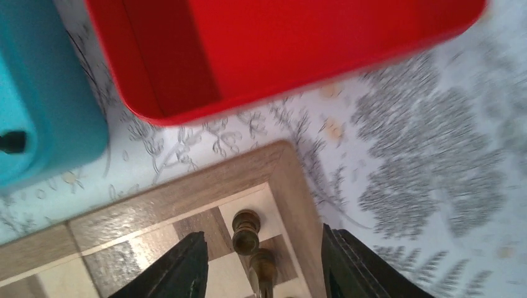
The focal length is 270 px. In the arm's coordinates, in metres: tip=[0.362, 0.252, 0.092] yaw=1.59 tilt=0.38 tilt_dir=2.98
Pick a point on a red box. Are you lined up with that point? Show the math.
Red box: pixel (206, 55)
Going straight down, the gripper lands at: (263, 200)
Error right in the picture ≈ -0.036 m
Error up in the picture ≈ 0.093 m
Picture right, in the arm's axes = (cos(yaw), sin(yaw)) = (cos(1.59), sin(1.59)) = (-0.019, 1.000)
Picture up, in the arm's axes = (-sin(yaw), cos(yaw)) = (-1.000, -0.019)
Move = error right × picture right + error up × picture up = -0.036 × (-0.019, 1.000) + 0.093 × (-1.000, -0.019) = (-0.092, -0.038) m
New position = tip + move = (0.362, 0.252) + (-0.092, -0.038) = (0.270, 0.214) m
Distance to move = √((-0.092)² + (-0.038)²) = 0.100 m
Lined up (within 0.02 m)? 0.100 ≥ 0.02, so no
